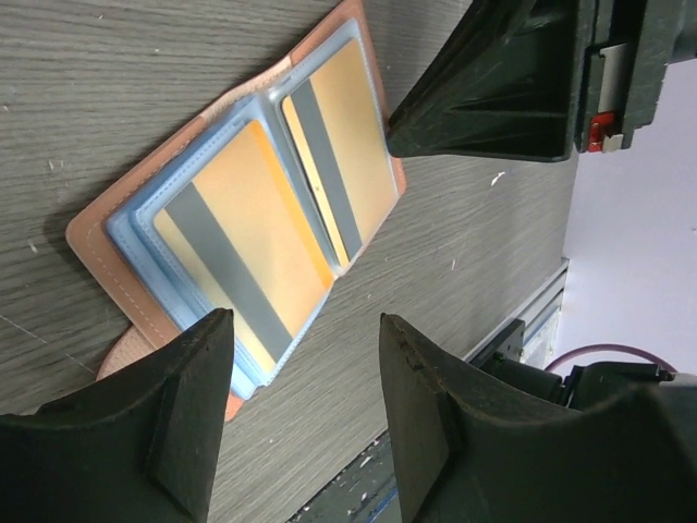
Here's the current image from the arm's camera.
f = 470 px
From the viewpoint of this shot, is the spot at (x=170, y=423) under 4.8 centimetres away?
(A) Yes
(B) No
(B)
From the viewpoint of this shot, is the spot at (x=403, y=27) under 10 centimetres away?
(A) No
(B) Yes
(A)
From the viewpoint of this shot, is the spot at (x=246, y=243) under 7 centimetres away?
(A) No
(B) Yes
(A)
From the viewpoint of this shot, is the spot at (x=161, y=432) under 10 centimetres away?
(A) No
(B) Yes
(B)
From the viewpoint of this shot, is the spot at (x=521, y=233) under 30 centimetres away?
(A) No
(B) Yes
(A)
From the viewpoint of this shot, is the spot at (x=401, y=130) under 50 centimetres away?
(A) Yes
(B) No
(A)
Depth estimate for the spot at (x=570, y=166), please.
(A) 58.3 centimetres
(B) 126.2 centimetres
(A)
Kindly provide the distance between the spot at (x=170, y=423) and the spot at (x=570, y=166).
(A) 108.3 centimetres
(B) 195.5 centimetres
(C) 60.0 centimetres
(C)
